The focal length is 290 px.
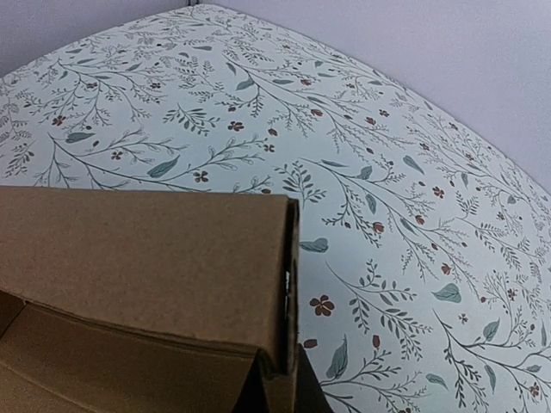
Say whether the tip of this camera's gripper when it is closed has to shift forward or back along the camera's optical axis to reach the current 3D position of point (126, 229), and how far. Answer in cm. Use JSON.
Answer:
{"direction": "back", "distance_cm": 2.4}

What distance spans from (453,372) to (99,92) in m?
0.47

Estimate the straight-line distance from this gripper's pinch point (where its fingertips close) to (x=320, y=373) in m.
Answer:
0.10

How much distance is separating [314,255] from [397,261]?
0.243 ft

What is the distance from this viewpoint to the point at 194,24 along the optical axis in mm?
471

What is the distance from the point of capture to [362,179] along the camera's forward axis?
284mm

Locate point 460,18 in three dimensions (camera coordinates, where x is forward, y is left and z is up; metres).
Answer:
(0.335, -0.289, 0.293)

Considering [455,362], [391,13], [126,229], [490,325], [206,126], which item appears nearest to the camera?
[126,229]

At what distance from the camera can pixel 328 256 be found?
0.732 ft

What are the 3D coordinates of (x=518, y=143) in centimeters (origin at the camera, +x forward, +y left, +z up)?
(38.3, -42.2, 10.7)

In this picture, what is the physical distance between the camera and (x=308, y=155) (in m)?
0.29

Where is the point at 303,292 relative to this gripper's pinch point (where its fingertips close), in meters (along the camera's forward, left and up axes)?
(0.107, -0.018, -0.010)

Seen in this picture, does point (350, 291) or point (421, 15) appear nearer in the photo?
point (350, 291)

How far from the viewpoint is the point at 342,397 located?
0.16 m

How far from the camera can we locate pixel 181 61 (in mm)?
370

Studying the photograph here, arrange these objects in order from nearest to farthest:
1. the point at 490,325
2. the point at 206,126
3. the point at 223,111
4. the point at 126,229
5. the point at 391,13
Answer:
the point at 126,229, the point at 490,325, the point at 206,126, the point at 223,111, the point at 391,13

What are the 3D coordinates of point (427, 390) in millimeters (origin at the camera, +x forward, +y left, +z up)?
(166, -111, -136)

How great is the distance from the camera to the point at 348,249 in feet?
0.75

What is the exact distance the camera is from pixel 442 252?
24.6 cm

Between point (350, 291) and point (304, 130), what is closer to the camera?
point (350, 291)

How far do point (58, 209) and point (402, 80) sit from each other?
537mm

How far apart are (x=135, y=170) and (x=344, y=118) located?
0.813 feet

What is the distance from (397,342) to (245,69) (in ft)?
1.23

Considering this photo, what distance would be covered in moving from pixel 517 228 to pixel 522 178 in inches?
5.84

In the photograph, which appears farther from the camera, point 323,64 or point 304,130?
point 323,64

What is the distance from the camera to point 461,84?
401 millimetres

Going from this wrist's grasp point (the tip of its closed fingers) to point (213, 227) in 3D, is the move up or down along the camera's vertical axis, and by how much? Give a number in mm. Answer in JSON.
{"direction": "up", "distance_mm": 47}
